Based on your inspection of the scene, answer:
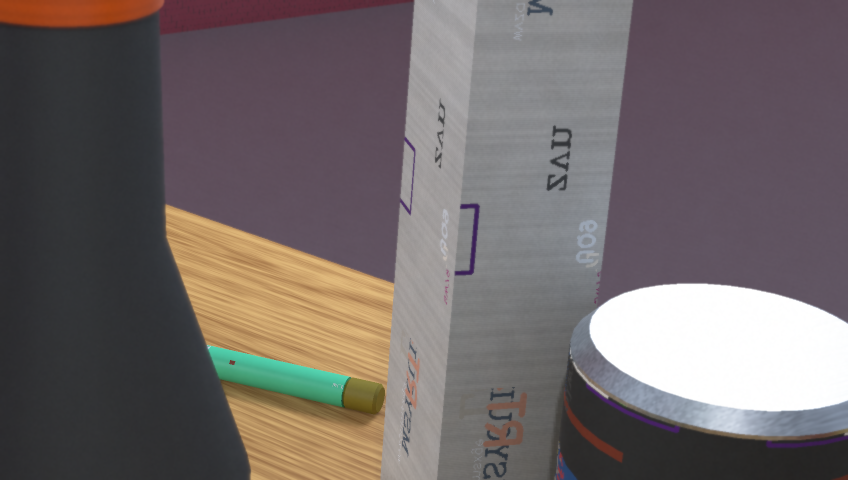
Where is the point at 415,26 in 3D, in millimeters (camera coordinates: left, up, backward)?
(2, 54, -458)

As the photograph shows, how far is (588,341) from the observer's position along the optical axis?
41.0 cm

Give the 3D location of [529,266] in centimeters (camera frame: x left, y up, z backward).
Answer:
(-2.6, -0.6, -44.0)

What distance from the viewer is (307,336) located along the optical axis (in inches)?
25.83

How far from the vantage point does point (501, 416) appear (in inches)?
17.91

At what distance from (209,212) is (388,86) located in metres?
0.685

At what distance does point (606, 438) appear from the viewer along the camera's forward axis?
39.8cm

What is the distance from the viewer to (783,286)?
242.4 cm

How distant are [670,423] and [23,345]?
17.1 cm

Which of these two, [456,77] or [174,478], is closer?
[174,478]

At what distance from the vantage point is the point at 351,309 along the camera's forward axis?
681 millimetres

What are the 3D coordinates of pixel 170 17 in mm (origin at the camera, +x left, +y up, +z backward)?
(464, 408, -3316)

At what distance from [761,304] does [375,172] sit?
229.4cm

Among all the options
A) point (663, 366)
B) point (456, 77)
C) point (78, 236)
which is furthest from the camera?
point (456, 77)

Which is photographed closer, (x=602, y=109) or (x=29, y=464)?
(x=29, y=464)

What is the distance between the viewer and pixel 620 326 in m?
0.417

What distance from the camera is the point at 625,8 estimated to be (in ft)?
1.382

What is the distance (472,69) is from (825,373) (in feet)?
0.345

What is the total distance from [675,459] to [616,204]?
229.5 cm

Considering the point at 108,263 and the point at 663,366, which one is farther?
the point at 663,366

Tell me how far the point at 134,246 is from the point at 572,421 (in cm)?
17.3

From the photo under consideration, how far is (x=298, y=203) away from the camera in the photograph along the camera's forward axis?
2.579 m

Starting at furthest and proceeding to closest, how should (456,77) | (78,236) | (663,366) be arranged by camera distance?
(456,77) > (663,366) > (78,236)
